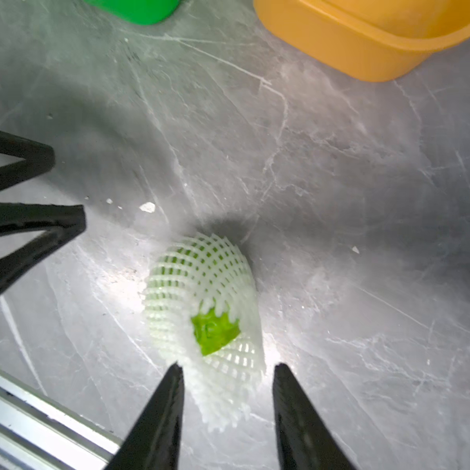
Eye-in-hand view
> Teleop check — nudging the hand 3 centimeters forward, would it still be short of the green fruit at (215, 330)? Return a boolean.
true
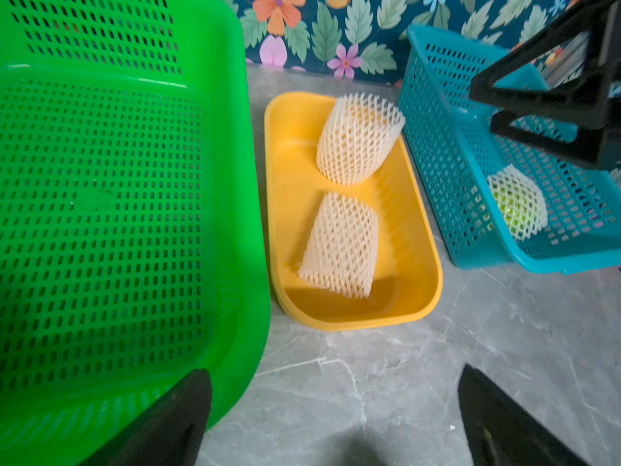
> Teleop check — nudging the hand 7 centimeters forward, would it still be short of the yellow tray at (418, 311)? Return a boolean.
true
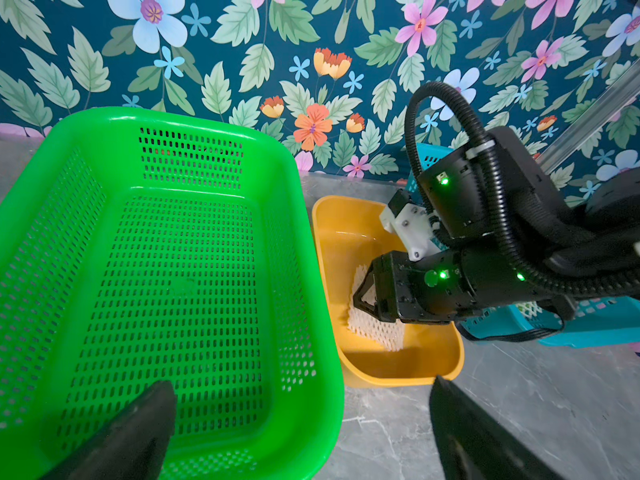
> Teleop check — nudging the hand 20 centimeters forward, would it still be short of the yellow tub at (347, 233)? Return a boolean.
true
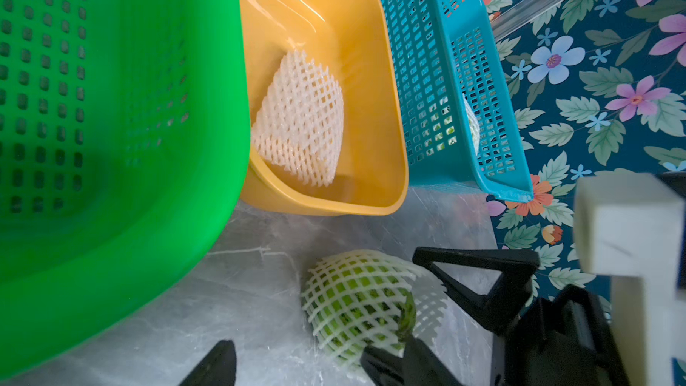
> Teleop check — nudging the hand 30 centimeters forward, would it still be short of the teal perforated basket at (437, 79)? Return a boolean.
false
